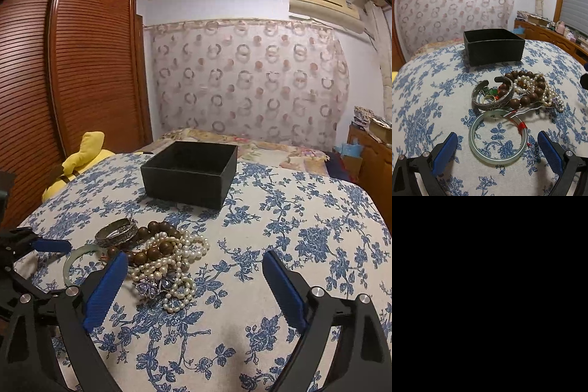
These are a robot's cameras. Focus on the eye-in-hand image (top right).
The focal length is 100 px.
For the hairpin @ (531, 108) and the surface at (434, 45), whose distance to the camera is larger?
The surface at (434, 45) sits farther back.
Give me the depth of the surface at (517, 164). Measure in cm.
Around 9.5 centimeters.
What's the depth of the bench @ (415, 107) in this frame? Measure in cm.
The depth is 14.5 centimeters.
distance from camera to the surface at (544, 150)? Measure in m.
Close to 0.083 meters.
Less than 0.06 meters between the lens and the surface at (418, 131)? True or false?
False.
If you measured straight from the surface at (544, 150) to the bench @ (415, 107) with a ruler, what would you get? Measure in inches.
The distance is about 8.0 inches.
